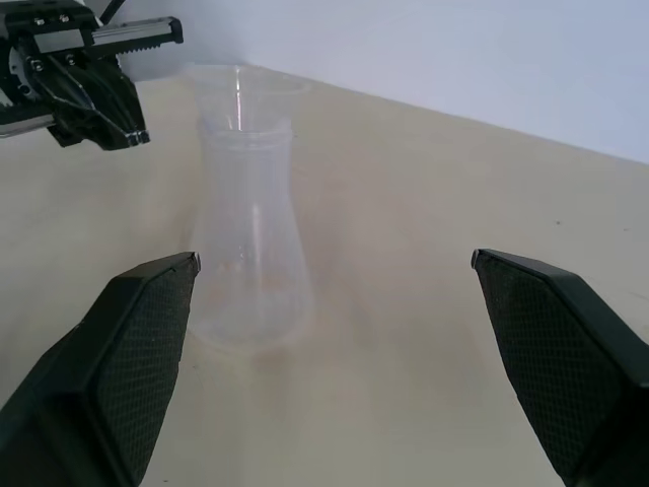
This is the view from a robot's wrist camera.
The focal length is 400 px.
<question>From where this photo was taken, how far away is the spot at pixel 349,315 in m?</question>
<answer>0.232</answer>
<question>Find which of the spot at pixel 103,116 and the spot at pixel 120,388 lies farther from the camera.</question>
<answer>spot at pixel 103,116</answer>
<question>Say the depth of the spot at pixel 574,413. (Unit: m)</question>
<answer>0.064</answer>
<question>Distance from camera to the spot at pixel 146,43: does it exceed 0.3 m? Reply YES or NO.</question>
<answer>NO.</answer>
